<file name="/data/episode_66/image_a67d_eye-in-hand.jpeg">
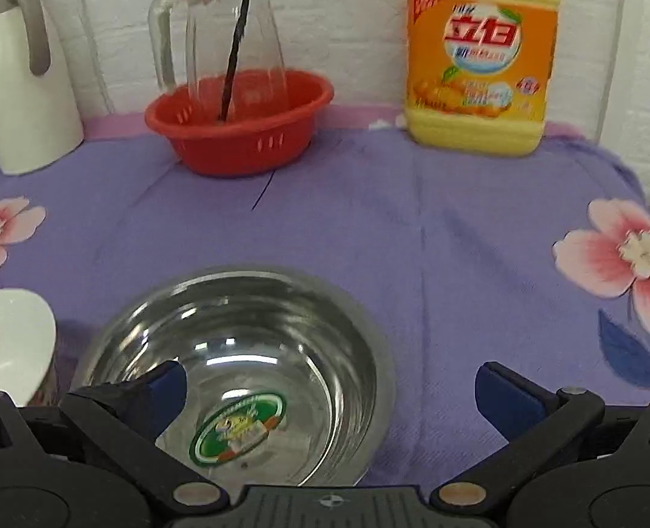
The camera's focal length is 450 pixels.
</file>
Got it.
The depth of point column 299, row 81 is 44.9 centimeters.
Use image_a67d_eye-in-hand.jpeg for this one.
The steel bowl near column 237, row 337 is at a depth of 22.4 centimeters.
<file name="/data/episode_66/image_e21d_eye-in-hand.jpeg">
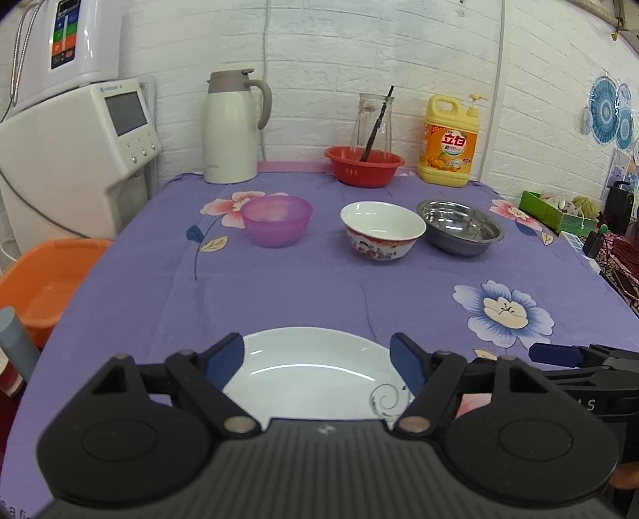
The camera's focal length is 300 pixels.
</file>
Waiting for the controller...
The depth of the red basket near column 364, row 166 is 59.4 centimeters.
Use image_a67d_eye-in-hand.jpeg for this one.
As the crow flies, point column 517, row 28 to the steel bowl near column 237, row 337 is 34.6 centimeters.
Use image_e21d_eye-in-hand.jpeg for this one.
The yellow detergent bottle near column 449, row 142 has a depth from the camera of 66.5 centimeters.
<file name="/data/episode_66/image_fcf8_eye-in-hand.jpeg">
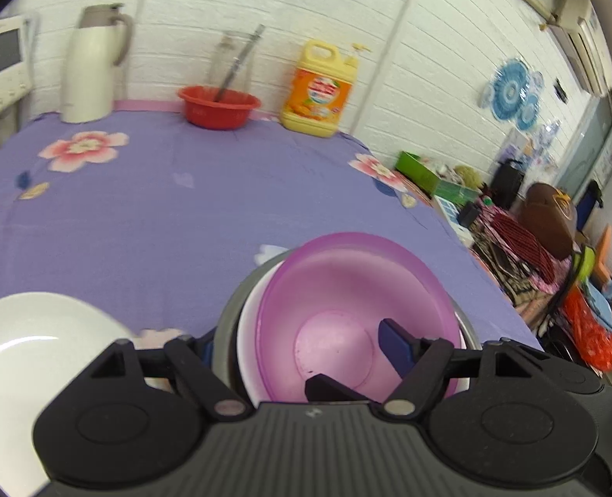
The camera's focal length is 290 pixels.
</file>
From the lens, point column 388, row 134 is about 89.9 centimeters away.
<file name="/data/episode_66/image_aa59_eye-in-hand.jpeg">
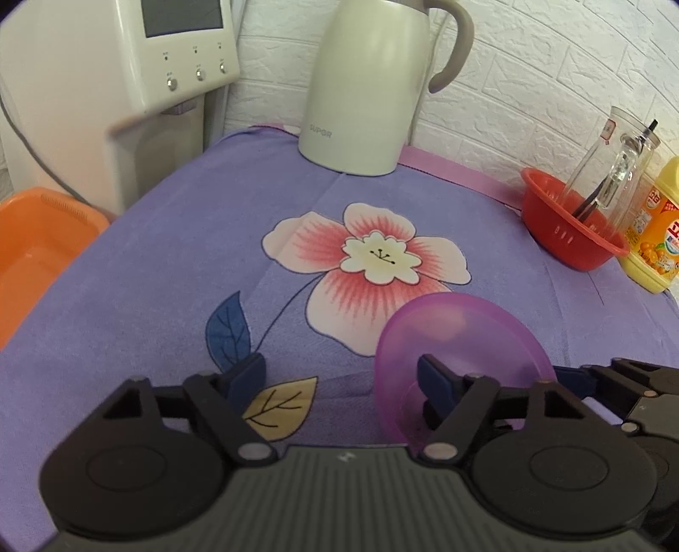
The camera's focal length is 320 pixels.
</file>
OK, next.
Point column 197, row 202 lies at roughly 24.7 centimeters from the camera.
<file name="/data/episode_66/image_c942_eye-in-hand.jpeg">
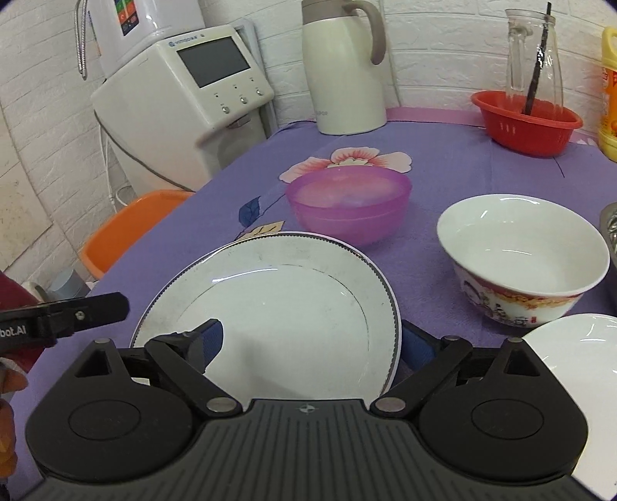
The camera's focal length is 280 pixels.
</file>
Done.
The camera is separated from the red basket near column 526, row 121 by 25.9 centimeters.
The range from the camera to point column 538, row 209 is 15.1 centimeters.
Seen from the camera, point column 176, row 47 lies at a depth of 39.6 centimeters.
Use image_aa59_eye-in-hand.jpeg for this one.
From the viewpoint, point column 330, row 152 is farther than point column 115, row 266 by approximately 15.9 centimeters.
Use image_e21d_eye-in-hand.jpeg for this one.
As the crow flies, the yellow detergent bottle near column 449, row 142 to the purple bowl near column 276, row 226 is 54.0 centimeters.
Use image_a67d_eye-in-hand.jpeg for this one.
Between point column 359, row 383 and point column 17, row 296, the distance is 20.0 centimeters.
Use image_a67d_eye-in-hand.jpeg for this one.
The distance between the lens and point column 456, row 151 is 43.1 centimeters.
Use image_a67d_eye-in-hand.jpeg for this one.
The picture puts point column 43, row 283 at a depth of 30.8 centimeters.
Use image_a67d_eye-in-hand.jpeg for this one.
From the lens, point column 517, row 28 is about 33.8 centimeters away.
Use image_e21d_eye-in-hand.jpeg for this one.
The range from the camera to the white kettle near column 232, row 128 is 56.2 centimeters.
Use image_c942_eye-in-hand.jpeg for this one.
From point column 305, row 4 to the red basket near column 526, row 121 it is 38.6 centimeters.
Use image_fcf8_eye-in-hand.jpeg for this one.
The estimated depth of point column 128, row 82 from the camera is 52.0 centimeters.
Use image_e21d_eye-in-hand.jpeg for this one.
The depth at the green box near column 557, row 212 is 75.1 centimeters.
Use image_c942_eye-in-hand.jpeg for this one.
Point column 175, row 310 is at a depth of 18.4 centimeters.
